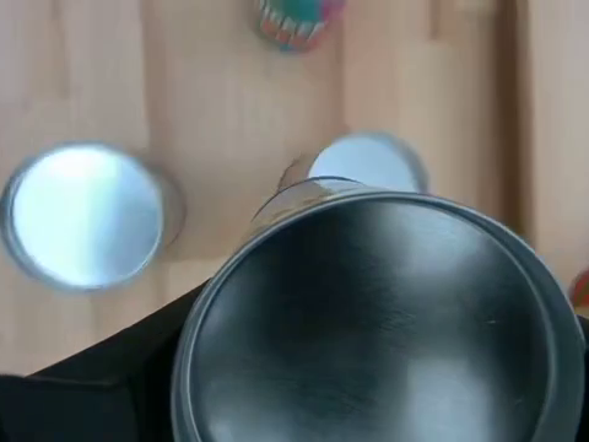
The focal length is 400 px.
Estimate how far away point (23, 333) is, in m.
0.256
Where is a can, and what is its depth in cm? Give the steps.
Location: (91, 209)
Endpoints: (54, 287), (120, 149)
Span in pixels = √((120 - 54)² + (287 - 149)²) = 153 px
Actual span ≈ 6.6 cm
Distance = focal length × actual span / span in pixels = 400 × 6.6 / 153 = 17.3 cm
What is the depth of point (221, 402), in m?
0.069
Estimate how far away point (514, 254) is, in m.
0.071
